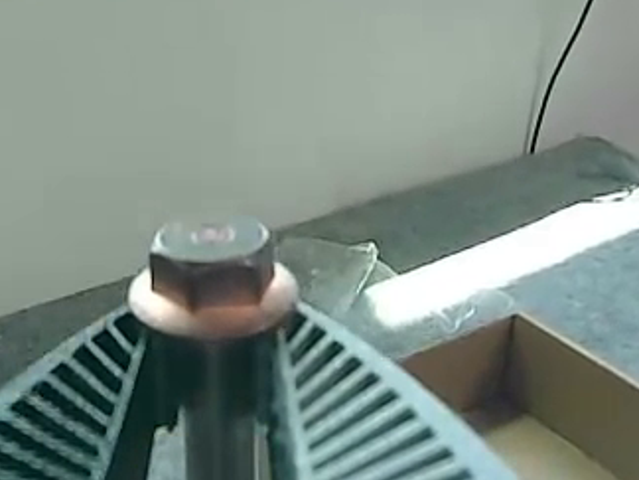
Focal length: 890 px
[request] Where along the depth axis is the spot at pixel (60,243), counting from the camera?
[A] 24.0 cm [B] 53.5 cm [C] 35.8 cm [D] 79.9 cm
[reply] B
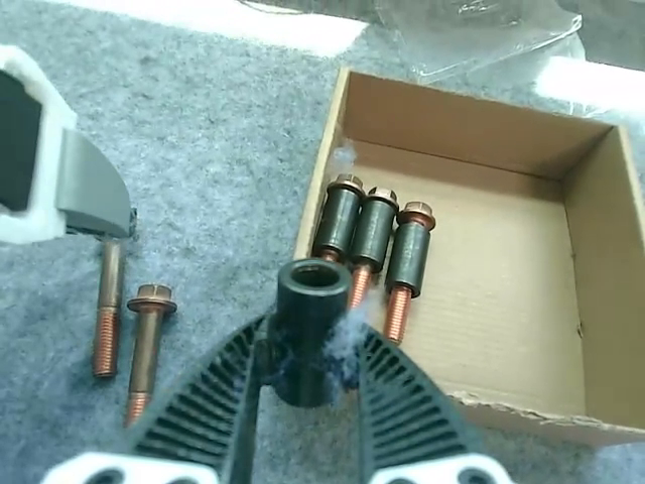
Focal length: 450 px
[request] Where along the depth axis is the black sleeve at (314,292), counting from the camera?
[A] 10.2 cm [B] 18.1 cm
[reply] A
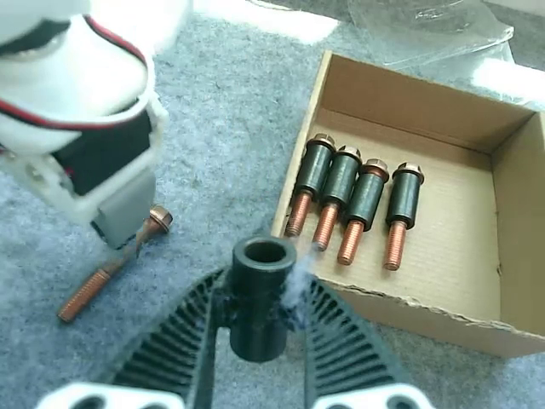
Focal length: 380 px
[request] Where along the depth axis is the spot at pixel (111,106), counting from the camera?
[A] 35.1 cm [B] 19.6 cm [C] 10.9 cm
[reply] C
